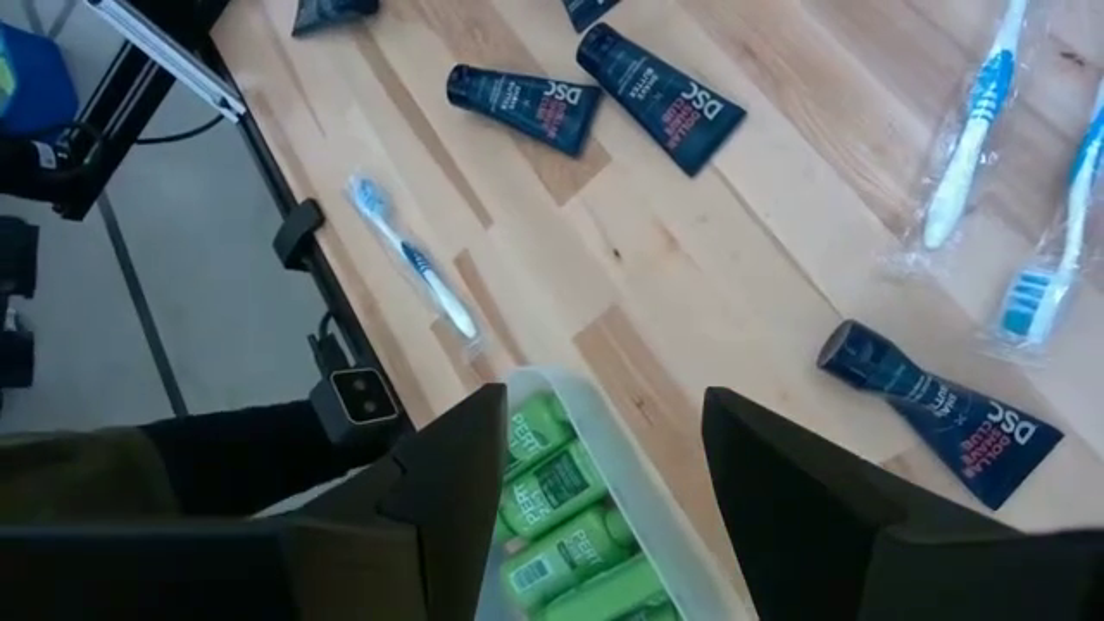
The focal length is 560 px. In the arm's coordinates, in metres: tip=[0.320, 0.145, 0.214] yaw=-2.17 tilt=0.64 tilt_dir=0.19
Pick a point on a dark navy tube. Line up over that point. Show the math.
Dark navy tube: at (991, 440)
Where the gripper would land: (764, 374)
Gap right in the picture: about 0.098 m
Gap up in the picture: about -0.027 m
Picture right, in the arm's axes = (cos(yaw), sin(yaw)) = (cos(-2.17), sin(-2.17)) = (-0.564, -0.826)
Picture up, in the arm's axes = (-sin(yaw), cos(yaw)) = (0.826, -0.564)
Move = gap right * picture right + gap up * picture up = 0.098 * (-0.564, -0.826) + (-0.027) * (0.826, -0.564) = (-0.078, -0.066) m
New position = tip + move = (0.320, 0.145) + (-0.078, -0.066) = (0.242, 0.079) m
Distance to move = sqrt((-0.078)^2 + (-0.066)^2) = 0.102 m
Lined up before moving (within 0.02 m)? 0.102 >= 0.02, so no
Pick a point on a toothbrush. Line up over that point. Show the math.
Toothbrush: at (370, 199)
Where the gripper would land: (764, 374)
Gap right in the picture: about -0.282 m
Gap up in the picture: about 0.131 m
Picture right, in the arm's axes = (cos(yaw), sin(yaw)) = (cos(-2.17), sin(-2.17)) = (-0.564, -0.826)
Picture up, in the arm's axes = (-sin(yaw), cos(yaw)) = (0.826, -0.564)
Move = gap right * picture right + gap up * picture up = -0.282 * (-0.564, -0.826) + 0.131 * (0.826, -0.564) = (0.267, 0.159) m
New position = tip + move = (0.320, 0.145) + (0.267, 0.159) = (0.587, 0.304) m
Distance to move = sqrt(0.267^2 + 0.159^2) = 0.311 m
Lined up before moving (within 0.02 m)? 0.311 >= 0.02, so no
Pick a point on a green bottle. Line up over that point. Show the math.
Green bottle: at (589, 544)
Where the gripper would land: (764, 374)
Gap right in the picture: about -0.095 m
Gap up in the picture: about -0.097 m
Picture right, in the arm's axes = (cos(yaw), sin(yaw)) = (cos(-2.17), sin(-2.17)) = (-0.564, -0.826)
Picture up, in the arm's axes = (-sin(yaw), cos(yaw)) = (0.826, -0.564)
Move = gap right * picture right + gap up * picture up = -0.095 * (-0.564, -0.826) + (-0.097) * (0.826, -0.564) = (-0.027, 0.133) m
New position = tip + move = (0.320, 0.145) + (-0.027, 0.133) = (0.293, 0.278) m
Distance to move = sqrt((-0.027)^2 + 0.133^2) = 0.136 m
Lined up before moving (within 0.02 m)? 0.136 >= 0.02, so no
